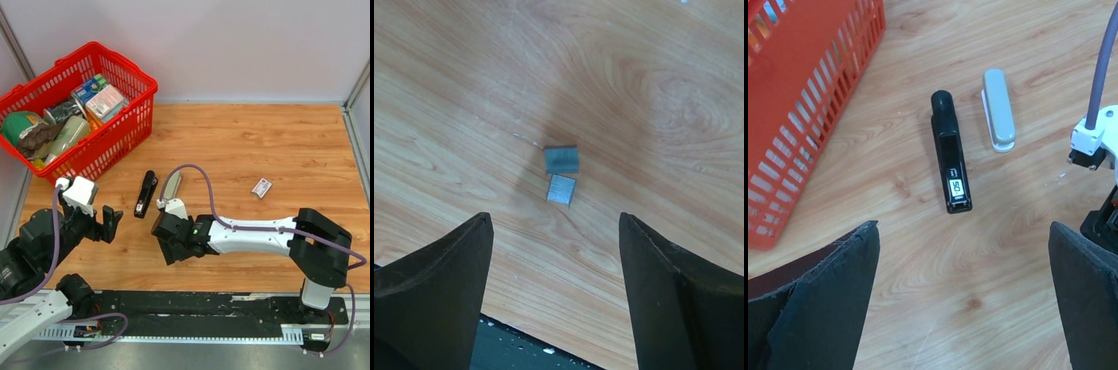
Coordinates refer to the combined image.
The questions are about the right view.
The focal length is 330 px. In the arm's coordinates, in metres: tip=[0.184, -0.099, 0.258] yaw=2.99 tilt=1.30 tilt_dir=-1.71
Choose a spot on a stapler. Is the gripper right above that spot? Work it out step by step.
Stapler: pixel (951, 163)
Spot straight below the gripper: (971, 291)
Offset right in the image ≈ -0.024 m
Offset up in the image ≈ 0.142 m
Image right, in the arm's axes = (cos(yaw), sin(yaw)) = (cos(2.99), sin(2.99)) = (-0.989, 0.151)
Image up, in the arm's axes = (-sin(yaw), cos(yaw)) = (-0.151, -0.989)
Move = offset right × image right + offset up × image up = -0.024 × (-0.989, 0.151) + 0.142 × (-0.151, -0.989) = (0.002, -0.144) m
New position = tip + move = (0.184, -0.099) + (0.002, -0.144) = (0.186, -0.243) m
Length of the move = √(0.002² + (-0.144)²) = 0.144 m
Lined up (within 0.02 m)? 0.144 ≥ 0.02, so no
